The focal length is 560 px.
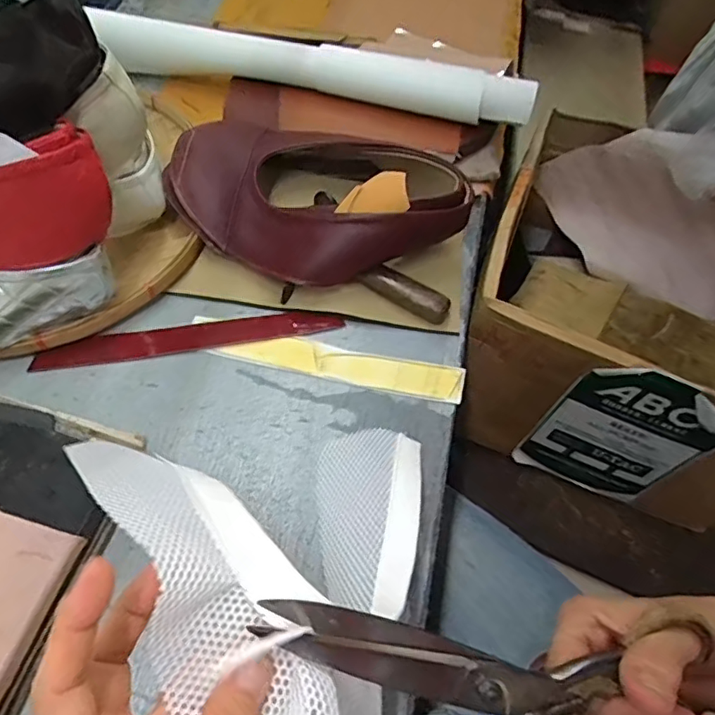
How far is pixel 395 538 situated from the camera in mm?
349

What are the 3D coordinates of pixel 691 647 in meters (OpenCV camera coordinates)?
(0.156, 0.136, 0.270)

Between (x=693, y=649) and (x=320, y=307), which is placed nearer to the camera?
(x=693, y=649)

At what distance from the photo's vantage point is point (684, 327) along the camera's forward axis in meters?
0.678

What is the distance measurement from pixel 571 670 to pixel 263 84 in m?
0.634

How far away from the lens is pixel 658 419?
51.5cm

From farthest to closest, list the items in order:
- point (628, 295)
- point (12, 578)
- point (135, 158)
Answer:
point (628, 295) → point (135, 158) → point (12, 578)

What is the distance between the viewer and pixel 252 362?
0.477m

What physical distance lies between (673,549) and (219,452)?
1.681 ft

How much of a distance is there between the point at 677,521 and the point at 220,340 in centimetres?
53.2

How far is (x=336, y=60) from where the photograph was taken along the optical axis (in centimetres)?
62.1

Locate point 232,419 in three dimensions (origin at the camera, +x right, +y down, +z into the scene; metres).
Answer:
(-0.101, 0.050, 0.449)

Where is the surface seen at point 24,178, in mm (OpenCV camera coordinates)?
(-214, -115, 353)

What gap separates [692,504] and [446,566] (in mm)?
256

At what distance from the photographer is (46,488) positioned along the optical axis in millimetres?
366

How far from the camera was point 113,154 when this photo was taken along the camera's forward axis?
461 mm

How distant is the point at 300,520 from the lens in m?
0.410

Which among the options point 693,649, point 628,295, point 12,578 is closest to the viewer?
point 693,649

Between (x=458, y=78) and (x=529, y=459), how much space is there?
0.421 meters

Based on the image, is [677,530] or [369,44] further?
[369,44]

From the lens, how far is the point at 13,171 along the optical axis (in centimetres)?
35.3

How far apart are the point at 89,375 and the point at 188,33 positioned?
43.8 centimetres

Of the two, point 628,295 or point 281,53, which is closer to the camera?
point 281,53
